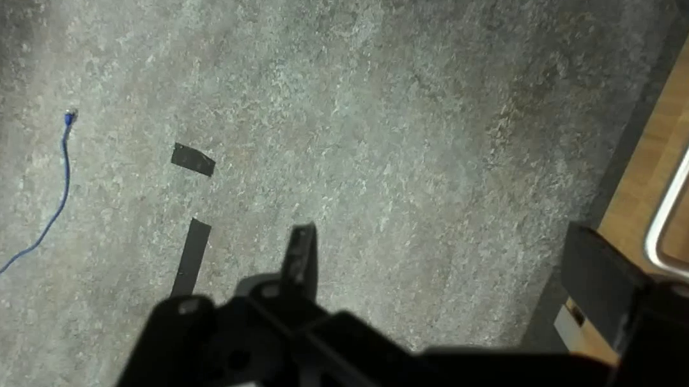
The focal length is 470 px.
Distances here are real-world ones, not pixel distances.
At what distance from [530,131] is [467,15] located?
265 millimetres

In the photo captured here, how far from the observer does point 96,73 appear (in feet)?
3.449

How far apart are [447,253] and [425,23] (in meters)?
0.486

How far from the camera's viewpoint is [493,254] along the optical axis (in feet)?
3.337

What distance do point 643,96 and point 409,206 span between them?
0.503 meters

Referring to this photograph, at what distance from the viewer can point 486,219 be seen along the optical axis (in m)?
1.001

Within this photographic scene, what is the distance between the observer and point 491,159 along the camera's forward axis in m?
0.969

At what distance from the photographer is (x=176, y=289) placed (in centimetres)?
116.4

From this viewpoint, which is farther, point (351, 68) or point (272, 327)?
point (351, 68)

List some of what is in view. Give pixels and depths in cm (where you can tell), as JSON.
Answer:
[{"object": "blue cable", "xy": [66, 177]}, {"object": "silver handle", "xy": [684, 166], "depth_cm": 20.0}]

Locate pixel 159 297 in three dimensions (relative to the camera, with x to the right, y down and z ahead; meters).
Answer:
(-0.460, 0.258, 1.177)

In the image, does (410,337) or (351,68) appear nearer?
(351,68)

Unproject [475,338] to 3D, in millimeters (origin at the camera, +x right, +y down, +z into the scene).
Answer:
(299, 330, 1072)

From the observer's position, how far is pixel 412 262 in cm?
105.0

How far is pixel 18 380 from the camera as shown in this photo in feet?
4.294

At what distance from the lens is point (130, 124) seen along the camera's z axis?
3.514 ft

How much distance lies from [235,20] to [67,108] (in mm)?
453
